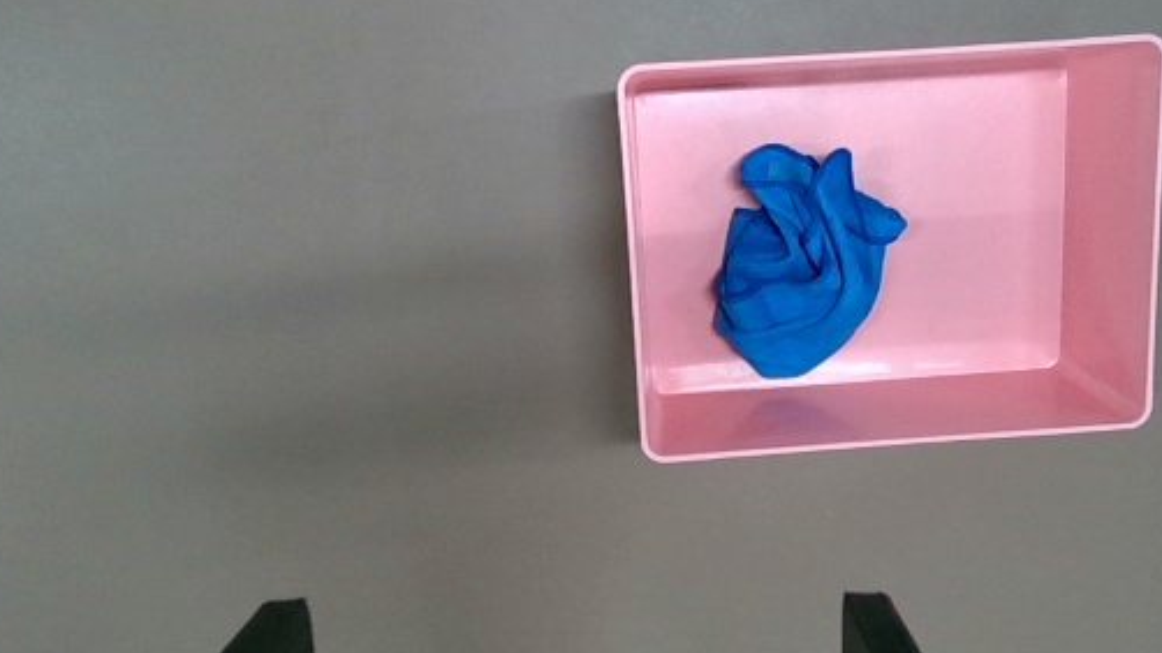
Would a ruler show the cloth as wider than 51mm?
Yes.
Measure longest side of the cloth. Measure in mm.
It comes to about 158mm.
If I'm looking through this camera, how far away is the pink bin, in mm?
618mm from the camera.
